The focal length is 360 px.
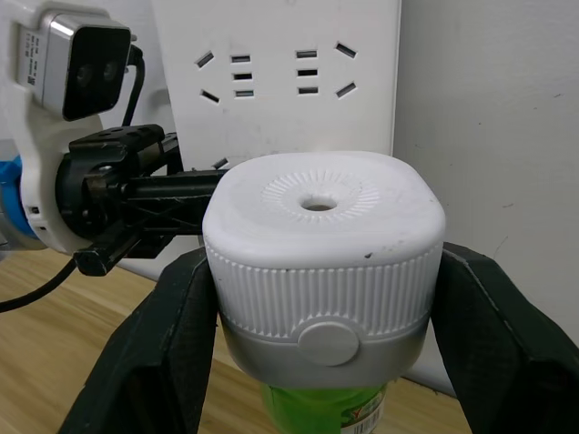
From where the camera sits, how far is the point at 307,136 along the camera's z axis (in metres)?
0.139

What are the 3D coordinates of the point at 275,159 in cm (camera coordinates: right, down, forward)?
(-0.4, -1.8, 11.2)

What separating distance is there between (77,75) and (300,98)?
3.46 inches

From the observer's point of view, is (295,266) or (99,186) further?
(99,186)

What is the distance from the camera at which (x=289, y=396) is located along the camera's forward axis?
99 millimetres

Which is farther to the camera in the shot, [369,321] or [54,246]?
[54,246]

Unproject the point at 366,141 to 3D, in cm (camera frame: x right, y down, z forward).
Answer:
(2.9, -2.9, 13.6)

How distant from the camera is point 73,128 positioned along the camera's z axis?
0.531ft

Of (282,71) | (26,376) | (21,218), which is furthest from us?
(26,376)

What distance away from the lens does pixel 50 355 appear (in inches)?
15.11

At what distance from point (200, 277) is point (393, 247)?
0.043 metres

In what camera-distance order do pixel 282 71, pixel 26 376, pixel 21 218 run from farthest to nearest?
pixel 26 376, pixel 21 218, pixel 282 71

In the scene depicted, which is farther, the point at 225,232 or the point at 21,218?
the point at 21,218

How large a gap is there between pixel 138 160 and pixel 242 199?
3.31 inches

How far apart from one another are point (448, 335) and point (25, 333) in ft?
1.596

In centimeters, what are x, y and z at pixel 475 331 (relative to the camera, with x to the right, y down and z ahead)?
(3.7, 2.3, 7.1)

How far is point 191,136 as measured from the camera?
0.150 metres

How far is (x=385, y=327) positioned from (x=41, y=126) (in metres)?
0.154

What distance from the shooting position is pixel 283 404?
10.6 centimetres

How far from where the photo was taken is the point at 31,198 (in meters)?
0.147

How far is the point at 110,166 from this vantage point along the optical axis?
0.144 metres

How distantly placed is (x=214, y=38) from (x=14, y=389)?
420mm

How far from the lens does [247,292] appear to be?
0.075 m
